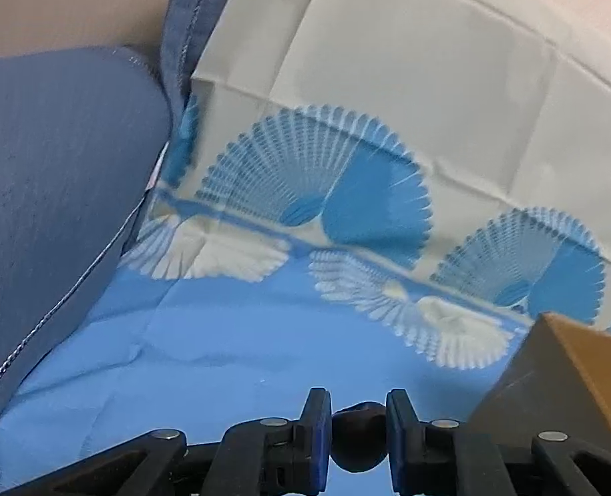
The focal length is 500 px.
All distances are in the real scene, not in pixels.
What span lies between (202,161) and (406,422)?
48.1 cm

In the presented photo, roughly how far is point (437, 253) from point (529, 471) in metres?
0.53

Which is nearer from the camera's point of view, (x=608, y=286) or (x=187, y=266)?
(x=187, y=266)

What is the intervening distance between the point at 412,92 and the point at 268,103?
0.17 m

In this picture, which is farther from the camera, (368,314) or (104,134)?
(368,314)

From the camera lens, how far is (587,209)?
0.60 meters

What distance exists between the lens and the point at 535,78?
0.56 m

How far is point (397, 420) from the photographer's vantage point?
0.12 metres

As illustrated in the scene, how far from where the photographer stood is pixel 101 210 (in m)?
0.37

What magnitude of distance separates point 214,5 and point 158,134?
17.6 cm

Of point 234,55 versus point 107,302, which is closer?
point 107,302

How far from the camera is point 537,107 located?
1.848 ft

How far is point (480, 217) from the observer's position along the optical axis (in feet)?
1.92

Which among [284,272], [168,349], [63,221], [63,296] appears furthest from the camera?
[284,272]

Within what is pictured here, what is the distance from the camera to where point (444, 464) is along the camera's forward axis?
0.09 meters

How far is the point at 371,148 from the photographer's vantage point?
56.6 cm

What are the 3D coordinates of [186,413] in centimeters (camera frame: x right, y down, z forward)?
(-8.4, 11.2, 32.5)

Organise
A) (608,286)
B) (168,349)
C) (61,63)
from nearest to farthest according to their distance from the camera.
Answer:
(168,349) → (61,63) → (608,286)

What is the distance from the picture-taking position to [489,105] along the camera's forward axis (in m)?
0.56

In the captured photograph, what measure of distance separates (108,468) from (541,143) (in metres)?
0.62

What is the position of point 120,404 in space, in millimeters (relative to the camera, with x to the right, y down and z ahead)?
(-126, 102, 307)

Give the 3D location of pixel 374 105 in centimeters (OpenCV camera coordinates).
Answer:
(7.6, -16.5, 55.5)

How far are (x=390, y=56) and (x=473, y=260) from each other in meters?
0.27
